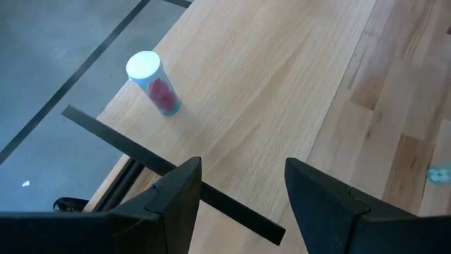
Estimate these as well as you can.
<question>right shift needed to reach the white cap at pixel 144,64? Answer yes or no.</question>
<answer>no</answer>
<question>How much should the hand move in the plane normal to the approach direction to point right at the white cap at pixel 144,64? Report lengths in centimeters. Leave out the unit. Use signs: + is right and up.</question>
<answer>(-7.1, 4.3)</answer>
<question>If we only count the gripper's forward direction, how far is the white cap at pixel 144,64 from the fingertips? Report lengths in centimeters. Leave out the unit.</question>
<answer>7.6</answer>
